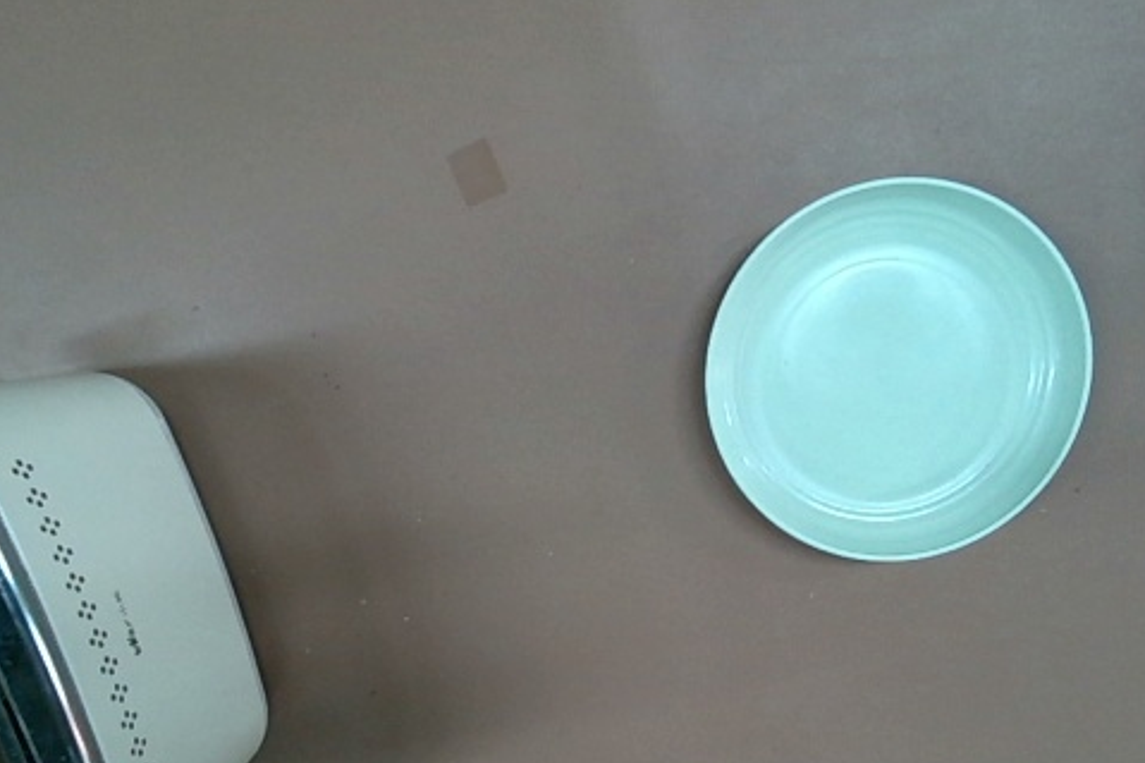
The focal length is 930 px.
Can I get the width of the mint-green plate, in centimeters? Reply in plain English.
It's about 20.0 centimetres across.
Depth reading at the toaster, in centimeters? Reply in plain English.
The depth is 36.8 centimetres.
